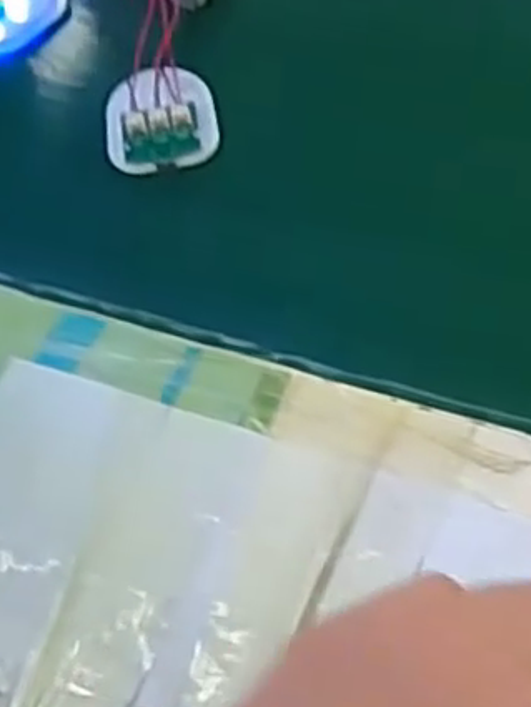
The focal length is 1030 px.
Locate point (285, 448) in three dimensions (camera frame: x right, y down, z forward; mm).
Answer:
(8, 36, 384)

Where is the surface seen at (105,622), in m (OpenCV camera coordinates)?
(-0.054, 0.093, 0.359)

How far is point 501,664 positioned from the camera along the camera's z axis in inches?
6.88

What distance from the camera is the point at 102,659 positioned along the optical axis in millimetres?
353

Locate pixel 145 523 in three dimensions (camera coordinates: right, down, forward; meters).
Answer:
(-0.042, 0.061, 0.373)

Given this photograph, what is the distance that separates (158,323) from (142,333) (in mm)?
18

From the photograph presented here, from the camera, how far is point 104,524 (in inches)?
14.81

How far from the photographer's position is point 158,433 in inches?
15.29

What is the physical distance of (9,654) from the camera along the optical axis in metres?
0.361

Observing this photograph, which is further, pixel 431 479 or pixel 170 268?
pixel 170 268

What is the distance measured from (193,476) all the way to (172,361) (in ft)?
0.168

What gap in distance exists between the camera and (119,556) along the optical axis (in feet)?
1.211

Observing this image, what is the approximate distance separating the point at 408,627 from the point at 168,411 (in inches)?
8.38

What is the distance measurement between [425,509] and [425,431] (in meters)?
0.032

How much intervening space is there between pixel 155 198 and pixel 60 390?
1.030 feet

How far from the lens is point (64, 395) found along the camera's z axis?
1.323ft

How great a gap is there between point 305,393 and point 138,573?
9.0cm

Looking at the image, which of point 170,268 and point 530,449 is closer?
point 530,449

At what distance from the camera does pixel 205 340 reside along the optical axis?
16.83 inches

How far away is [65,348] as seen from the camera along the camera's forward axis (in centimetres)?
41.4

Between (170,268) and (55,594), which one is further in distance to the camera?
(170,268)
